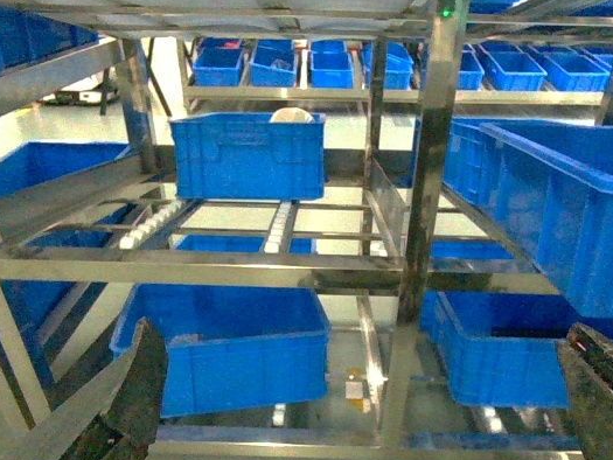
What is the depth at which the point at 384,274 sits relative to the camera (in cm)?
68.5

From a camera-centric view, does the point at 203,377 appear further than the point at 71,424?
Yes

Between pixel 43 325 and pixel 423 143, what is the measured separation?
0.882m

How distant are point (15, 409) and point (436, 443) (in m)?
0.800

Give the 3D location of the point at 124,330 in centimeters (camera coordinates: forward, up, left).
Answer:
(96.0, -20.5, 36.8)

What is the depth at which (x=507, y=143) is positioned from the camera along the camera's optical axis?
0.773 metres

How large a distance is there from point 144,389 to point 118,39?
1.330 metres

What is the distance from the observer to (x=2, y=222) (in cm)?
83.3

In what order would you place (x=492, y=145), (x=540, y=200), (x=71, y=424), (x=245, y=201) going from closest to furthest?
(x=71, y=424) < (x=540, y=200) < (x=492, y=145) < (x=245, y=201)

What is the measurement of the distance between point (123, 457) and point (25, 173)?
161.0cm

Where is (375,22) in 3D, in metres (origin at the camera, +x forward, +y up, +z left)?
(0.859, 0.379, -0.126)

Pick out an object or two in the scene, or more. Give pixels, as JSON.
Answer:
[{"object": "shelf rail", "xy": [173, 265]}]

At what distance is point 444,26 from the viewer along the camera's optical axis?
1.725 feet

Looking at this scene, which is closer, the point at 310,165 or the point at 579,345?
the point at 579,345

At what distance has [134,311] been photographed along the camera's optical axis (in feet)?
3.507

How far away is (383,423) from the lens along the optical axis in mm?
868

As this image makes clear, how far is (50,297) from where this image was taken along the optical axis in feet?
3.454

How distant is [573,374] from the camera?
0.094 meters
